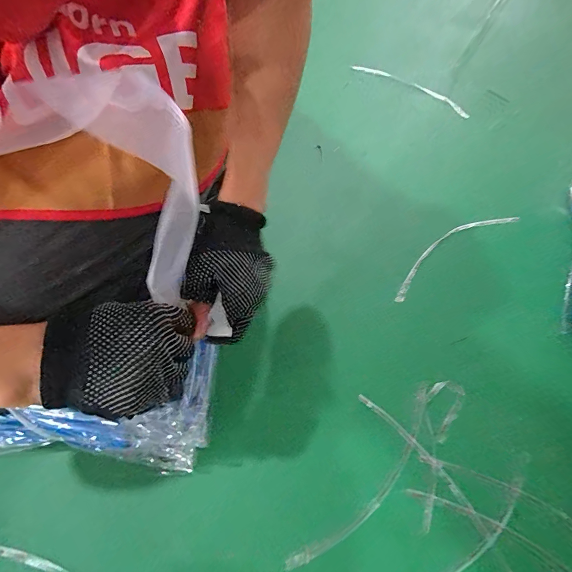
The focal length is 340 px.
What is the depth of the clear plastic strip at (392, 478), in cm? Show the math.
Opposite edges: (447, 380), (285, 570)
Physical size ≈ 31.1 cm
Apparent size = √((447 - 285)² + (570 - 380)²) = 250 px
Depth = focal length · physical size / apparent size = 340 · 31.1 / 250 = 42.3 cm
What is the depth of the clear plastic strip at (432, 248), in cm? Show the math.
Opposite edges: (394, 301), (515, 217)
Physical size ≈ 24.5 cm
Apparent size = √((515 - 394)² + (301 - 217)²) = 147 px
Depth = focal length · physical size / apparent size = 340 · 24.5 / 147 = 56.7 cm
